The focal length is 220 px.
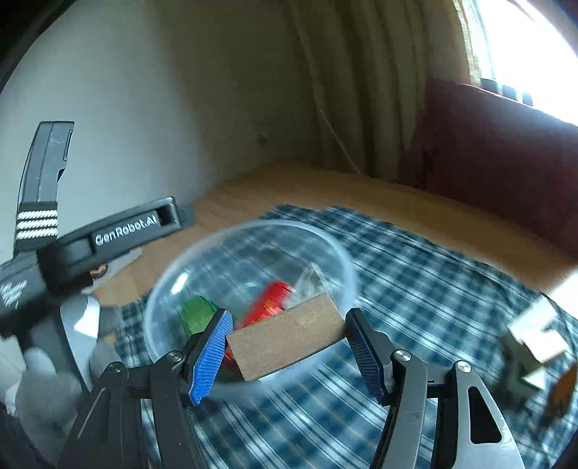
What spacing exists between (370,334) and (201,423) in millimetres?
155

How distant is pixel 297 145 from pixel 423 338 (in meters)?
0.671

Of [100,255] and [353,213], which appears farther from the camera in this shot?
[353,213]

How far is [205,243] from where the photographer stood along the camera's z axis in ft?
0.947

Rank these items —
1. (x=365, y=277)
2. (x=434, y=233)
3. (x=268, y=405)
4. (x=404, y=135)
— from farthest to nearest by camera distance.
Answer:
(x=404, y=135)
(x=434, y=233)
(x=365, y=277)
(x=268, y=405)

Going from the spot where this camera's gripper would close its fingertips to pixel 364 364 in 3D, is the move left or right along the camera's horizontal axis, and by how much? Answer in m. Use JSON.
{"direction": "right", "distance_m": 0.032}

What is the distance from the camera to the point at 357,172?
629mm

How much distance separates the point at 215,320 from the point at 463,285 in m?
0.233

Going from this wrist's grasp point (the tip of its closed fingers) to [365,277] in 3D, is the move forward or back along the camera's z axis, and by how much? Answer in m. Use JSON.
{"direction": "forward", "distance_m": 0.097}

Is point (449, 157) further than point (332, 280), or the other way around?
point (449, 157)

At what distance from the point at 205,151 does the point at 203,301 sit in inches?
18.11

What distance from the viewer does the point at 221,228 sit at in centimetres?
39.3

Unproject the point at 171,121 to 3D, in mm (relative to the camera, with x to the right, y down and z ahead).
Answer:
(-291, -326, 431)

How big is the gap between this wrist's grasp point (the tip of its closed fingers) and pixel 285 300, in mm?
60

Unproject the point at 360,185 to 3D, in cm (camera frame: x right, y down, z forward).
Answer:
(14.2, -13.1, 41.1)

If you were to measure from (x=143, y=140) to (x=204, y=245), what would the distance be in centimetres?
37.5

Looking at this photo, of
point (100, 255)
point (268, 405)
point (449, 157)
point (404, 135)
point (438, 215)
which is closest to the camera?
point (100, 255)

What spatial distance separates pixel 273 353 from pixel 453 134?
0.490 metres

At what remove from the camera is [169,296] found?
243 millimetres

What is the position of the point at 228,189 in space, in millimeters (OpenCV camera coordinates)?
(-159, -165, 561)

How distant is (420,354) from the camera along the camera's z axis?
0.472 feet

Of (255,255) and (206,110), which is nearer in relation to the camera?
(255,255)

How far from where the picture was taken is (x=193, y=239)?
0.388 m

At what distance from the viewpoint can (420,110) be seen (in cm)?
36.8

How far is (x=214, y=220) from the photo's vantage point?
427 mm

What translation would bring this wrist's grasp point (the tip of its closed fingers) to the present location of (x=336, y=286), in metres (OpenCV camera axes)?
(0.049, -0.001, 0.097)

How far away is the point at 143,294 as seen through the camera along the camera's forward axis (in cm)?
29.0
